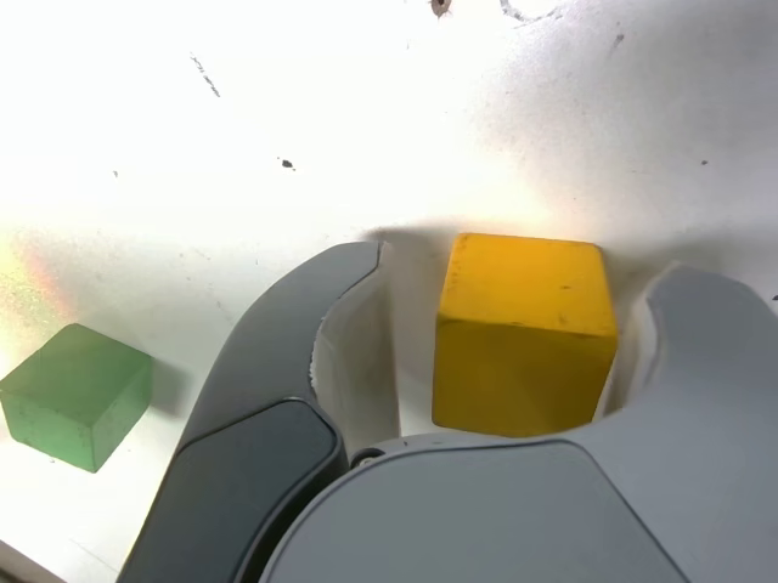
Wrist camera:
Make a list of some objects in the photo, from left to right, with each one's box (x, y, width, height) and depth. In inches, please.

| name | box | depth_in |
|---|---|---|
| green cube | [0, 324, 152, 148] | 7.3 |
| yellow cube | [433, 234, 185, 203] | 3.9 |

